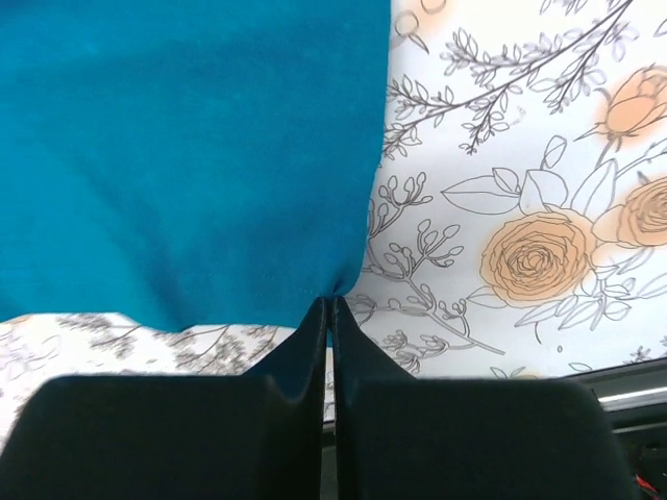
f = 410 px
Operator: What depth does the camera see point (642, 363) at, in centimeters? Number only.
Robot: 16.9
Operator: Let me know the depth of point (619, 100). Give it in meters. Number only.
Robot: 0.118
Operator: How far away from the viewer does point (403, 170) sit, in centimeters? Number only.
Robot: 13.4
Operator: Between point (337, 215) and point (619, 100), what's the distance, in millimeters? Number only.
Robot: 91
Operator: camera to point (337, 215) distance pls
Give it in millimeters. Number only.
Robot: 142
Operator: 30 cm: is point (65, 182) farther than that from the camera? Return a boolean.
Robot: false
